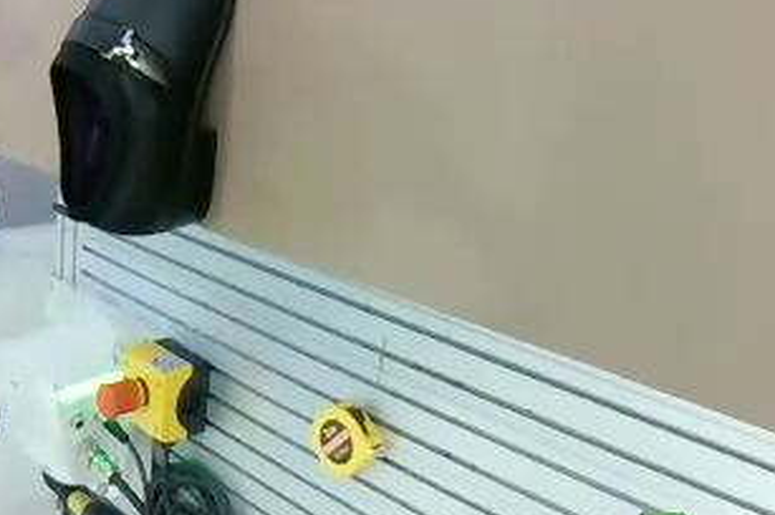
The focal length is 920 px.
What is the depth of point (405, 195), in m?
0.515
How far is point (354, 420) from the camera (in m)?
0.741
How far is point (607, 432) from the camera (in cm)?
60.4
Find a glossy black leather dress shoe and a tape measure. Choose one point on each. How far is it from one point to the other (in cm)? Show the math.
Glossy black leather dress shoe: pixel (135, 61), depth ≈ 55.6 cm
Tape measure: pixel (349, 440), depth ≈ 74.5 cm
Difference in the image plane ≈ 30.1 cm
Depth difference = 74.5 - 55.6 = 18.9 cm
Straight-line distance = √(difference in the image plane² + depth difference²) = √(30.1² + 18.9²) = 35.5 cm
